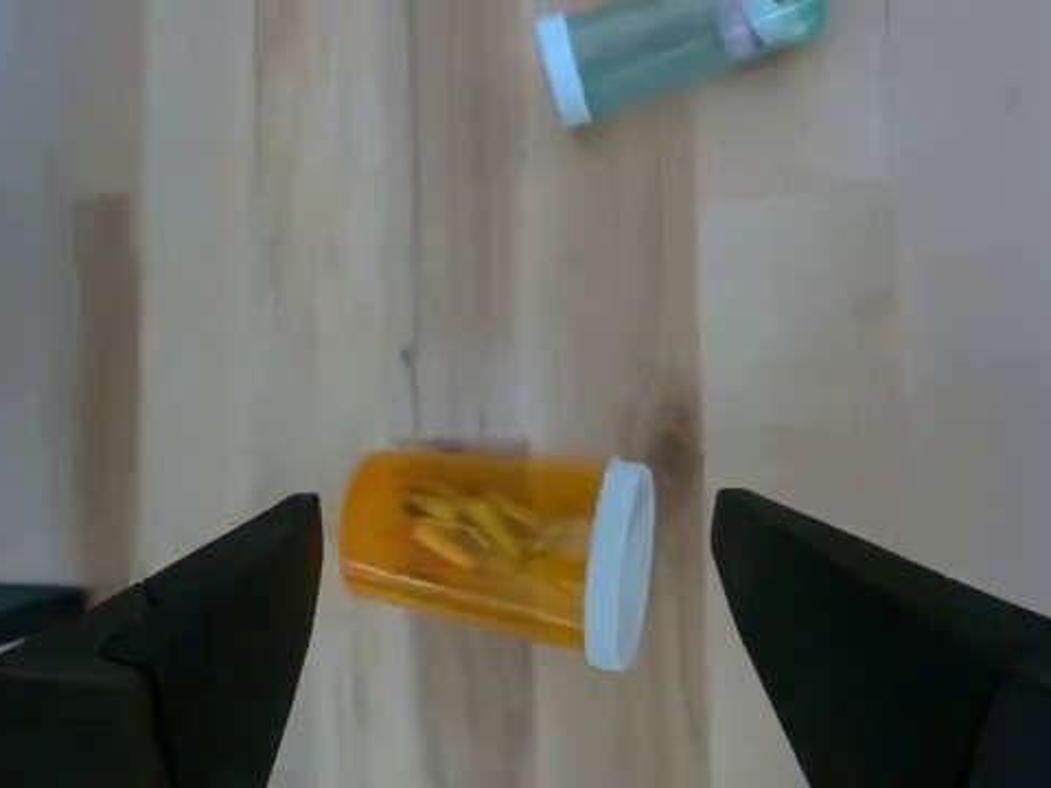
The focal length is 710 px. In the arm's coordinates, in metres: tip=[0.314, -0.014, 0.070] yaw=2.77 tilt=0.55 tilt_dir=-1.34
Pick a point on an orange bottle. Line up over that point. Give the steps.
Orange bottle: pixel (495, 539)
Where the gripper would land: (579, 505)
Offset right in the image: about -0.020 m
Offset up in the image: about -0.008 m
Image right, in the arm's axes = (cos(yaw), sin(yaw)) = (cos(2.77), sin(2.77)) = (-0.932, 0.363)
Image up, in the arm's axes = (-sin(yaw), cos(yaw)) = (-0.363, -0.932)
Move = offset right * image right + offset up * image up = -0.020 * (-0.932, 0.363) + (-0.008) * (-0.363, -0.932) = (0.022, 0.000) m
New position = tip + move = (0.314, -0.014) + (0.022, 0.000) = (0.336, -0.014) m
Distance to move = sqrt(0.022^2 + 0.000^2) = 0.022 m
Lined up before moving (within 0.02 m)? 0.022 >= 0.02, so no
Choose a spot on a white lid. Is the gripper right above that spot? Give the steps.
White lid: pixel (622, 532)
Where the gripper would land: (579, 505)
Offset right in the image: about 0.010 m
Offset up in the image: about -0.005 m
Image right, in the arm's axes = (cos(yaw), sin(yaw)) = (cos(2.77), sin(2.77)) = (-0.932, 0.363)
Image up, in the arm's axes = (-sin(yaw), cos(yaw)) = (-0.363, -0.932)
Move = offset right * image right + offset up * image up = 0.010 * (-0.932, 0.363) + (-0.005) * (-0.363, -0.932) = (-0.008, 0.008) m
New position = tip + move = (0.314, -0.014) + (-0.008, 0.008) = (0.306, -0.006) m
Distance to move = sqrt((-0.008)^2 + 0.008^2) = 0.011 m
Lined up (within 0.02 m)? 0.011 < 0.02, so yes
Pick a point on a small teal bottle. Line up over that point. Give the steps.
Small teal bottle: pixel (631, 51)
Where the gripper would land: (579, 505)
Offset right in the image: about 0.015 m
Offset up in the image: about 0.109 m
Image right, in the arm's axes = (cos(yaw), sin(yaw)) = (cos(2.77), sin(2.77)) = (-0.932, 0.363)
Image up, in the arm's axes = (-sin(yaw), cos(yaw)) = (-0.363, -0.932)
Move = offset right * image right + offset up * image up = 0.015 * (-0.932, 0.363) + 0.109 * (-0.363, -0.932) = (-0.054, -0.096) m
New position = tip + move = (0.314, -0.014) + (-0.054, -0.096) = (0.260, -0.110) m
Distance to move = sqrt((-0.054)^2 + (-0.096)^2) = 0.110 m
Lined up before moving (within 0.02 m)? 0.110 >= 0.02, so no
